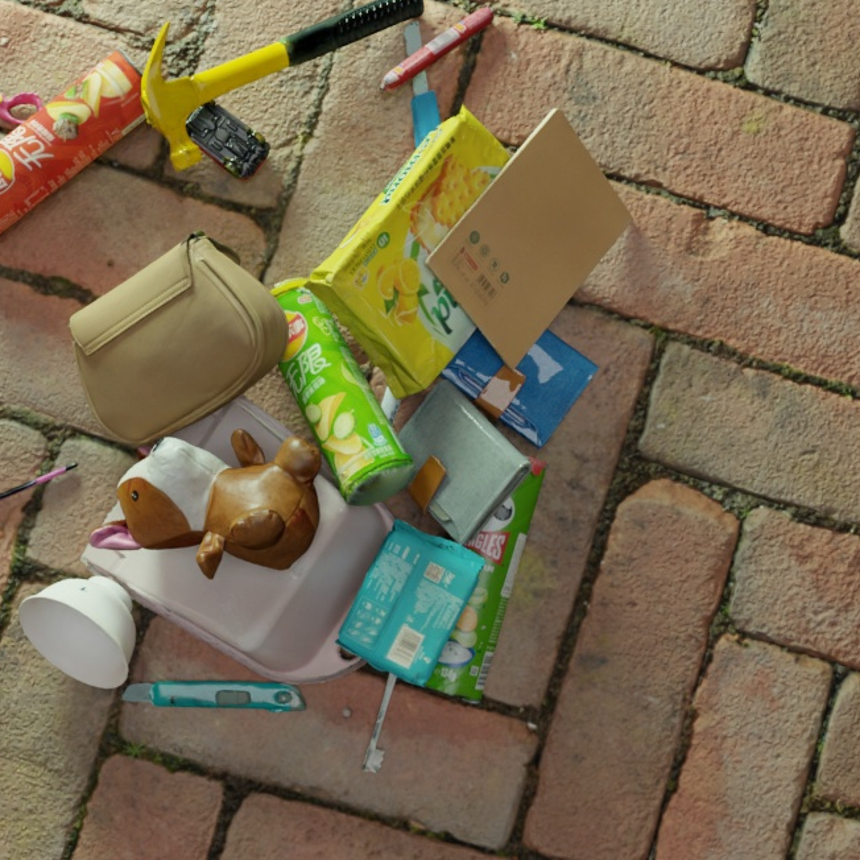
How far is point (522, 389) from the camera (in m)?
1.16
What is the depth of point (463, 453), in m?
1.11
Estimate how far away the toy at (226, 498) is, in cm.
106.5
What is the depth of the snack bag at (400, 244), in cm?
113.8
